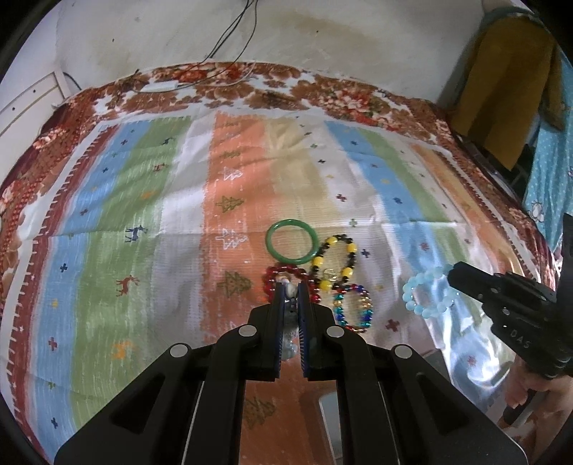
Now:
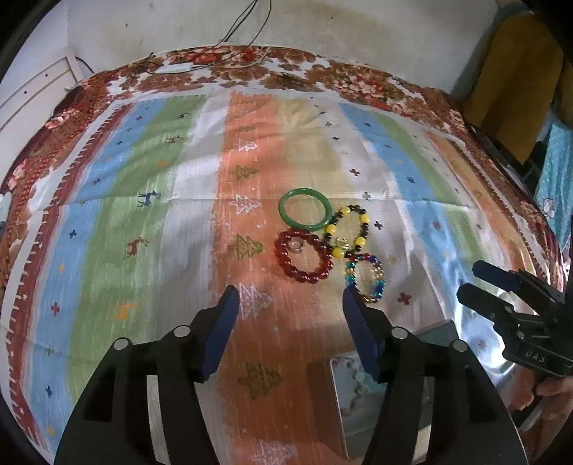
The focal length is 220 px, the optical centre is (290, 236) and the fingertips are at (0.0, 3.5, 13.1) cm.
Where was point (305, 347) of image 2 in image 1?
[297, 380]
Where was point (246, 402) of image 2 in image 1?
[244, 432]
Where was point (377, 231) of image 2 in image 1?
[364, 259]
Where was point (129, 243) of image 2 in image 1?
[120, 281]
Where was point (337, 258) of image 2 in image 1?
[325, 291]
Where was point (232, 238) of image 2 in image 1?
[221, 276]
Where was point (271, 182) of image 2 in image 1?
[258, 213]
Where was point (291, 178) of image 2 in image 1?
[278, 208]
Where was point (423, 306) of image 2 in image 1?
[411, 331]
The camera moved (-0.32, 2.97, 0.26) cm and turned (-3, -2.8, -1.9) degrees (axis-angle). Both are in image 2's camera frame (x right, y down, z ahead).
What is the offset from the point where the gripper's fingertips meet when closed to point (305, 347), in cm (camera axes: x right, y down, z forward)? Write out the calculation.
Same point in image 1: (297, 380)
Lens distortion: too large to triangulate
Depth by eye ≈ 20.2 cm
Right of the camera ≈ 1.5 cm
Down from the camera ≈ 11.3 cm
Offset = (right, down, depth) - fingertips = (1.5, 11.3, 20.2) - (0.0, 3.5, 13.1) = (1.5, 7.8, 7.1) cm
If I closed now, would that point be between the fingertips? no
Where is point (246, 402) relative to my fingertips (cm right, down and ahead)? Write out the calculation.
Same point in image 1: (244, 432)
Lens distortion: too large to triangulate
Depth by eye ≈ 15.7 cm
Right of the camera ≈ -4.0 cm
Down from the camera ≈ 15.4 cm
Offset = (right, down, depth) - fingertips = (-4.0, 15.4, 15.7) - (0.0, 3.5, 13.1) = (-4.0, 11.9, 2.6) cm
If I closed now, would that point be between the fingertips? no
